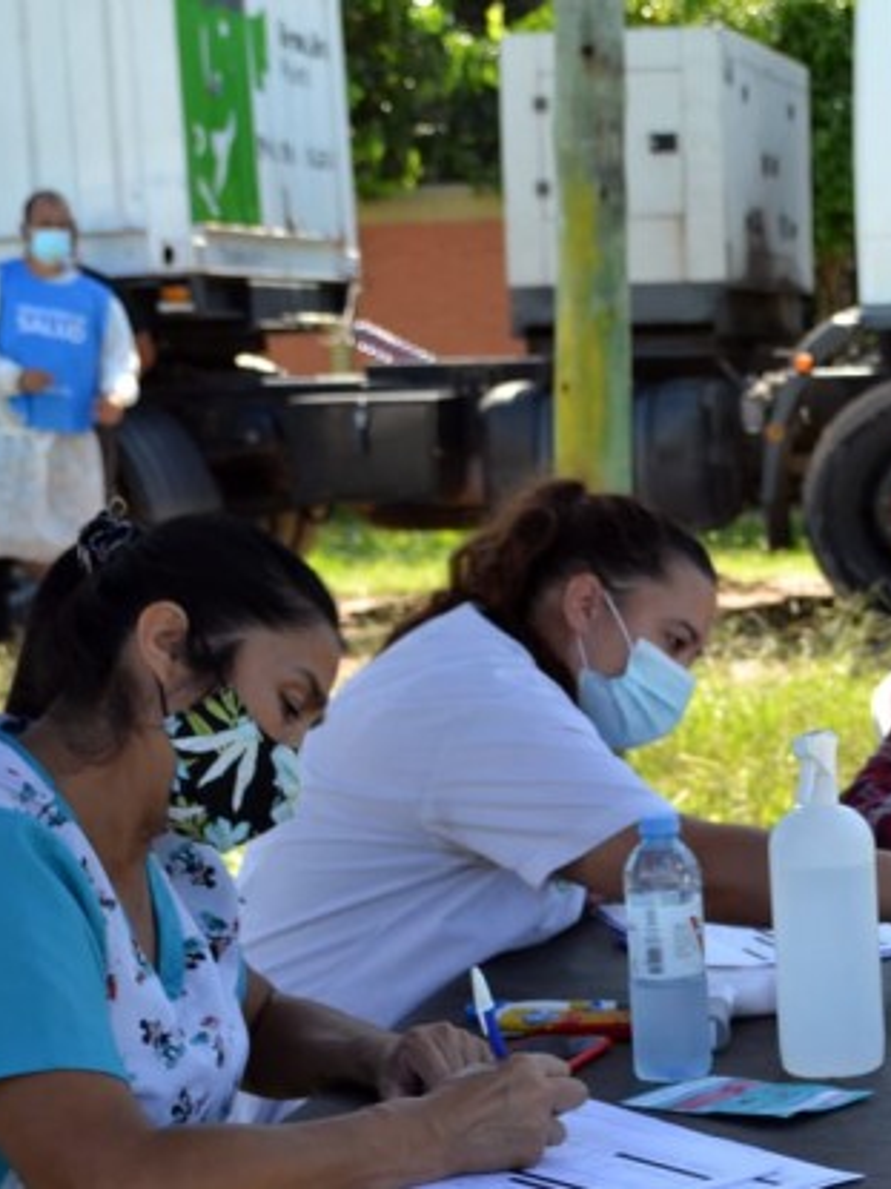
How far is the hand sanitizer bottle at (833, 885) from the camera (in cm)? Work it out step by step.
Edge pixels: (818, 730), (835, 1081)
Actual span ≈ 30.4 cm
Span in pixels = √((835 − 818)² + (1081 − 730)²) = 351 px
Focal length ≈ 2750 px
Depth = focal length × actual span ÷ span in pixels = 2750 × 30.4 ÷ 351 = 238.2 cm
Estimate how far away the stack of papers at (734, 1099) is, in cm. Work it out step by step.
Edge pixels: (642, 1093), (855, 1105)
Actual span ≈ 17.4 cm
Span in pixels = √((855 − 642)² + (1105 − 1093)²) = 213 px
Depth = focal length × actual span ÷ span in pixels = 2750 × 17.4 ÷ 213 = 224.6 cm
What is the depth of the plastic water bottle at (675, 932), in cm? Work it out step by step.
Edge pixels: (655, 813), (675, 1084)
Actual span ≈ 23.4 cm
Span in pixels = √((675 − 655)² + (1084 − 813)²) = 272 px
Depth = focal length × actual span ÷ span in pixels = 2750 × 23.4 ÷ 272 = 236.6 cm
